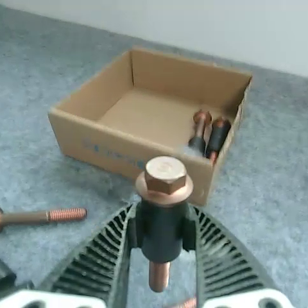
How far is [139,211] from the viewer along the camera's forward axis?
4.55 inches

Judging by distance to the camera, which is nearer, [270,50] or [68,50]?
[270,50]

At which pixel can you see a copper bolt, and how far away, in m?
[163,181], 0.100 m

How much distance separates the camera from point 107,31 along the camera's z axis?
0.526m

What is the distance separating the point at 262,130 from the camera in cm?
31.7

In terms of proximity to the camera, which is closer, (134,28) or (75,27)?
(134,28)

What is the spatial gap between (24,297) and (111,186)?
0.195 meters

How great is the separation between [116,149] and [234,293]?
185mm

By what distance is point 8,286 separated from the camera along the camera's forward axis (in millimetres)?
206

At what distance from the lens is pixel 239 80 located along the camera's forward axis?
312 millimetres

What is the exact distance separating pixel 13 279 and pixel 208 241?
0.553 feet

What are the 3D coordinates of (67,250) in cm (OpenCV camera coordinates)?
(-6.5, 7.3, 22.4)

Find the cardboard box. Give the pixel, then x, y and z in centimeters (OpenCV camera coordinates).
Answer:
(114,150), at (-3.3, -0.2, 25.0)

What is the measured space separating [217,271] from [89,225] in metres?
0.172

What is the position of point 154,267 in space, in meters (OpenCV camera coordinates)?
(0.000, 0.049, 0.126)

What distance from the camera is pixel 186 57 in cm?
45.1

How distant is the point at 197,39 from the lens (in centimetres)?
45.2

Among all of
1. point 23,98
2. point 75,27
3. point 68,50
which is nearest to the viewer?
point 23,98

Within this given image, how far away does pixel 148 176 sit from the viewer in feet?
0.342
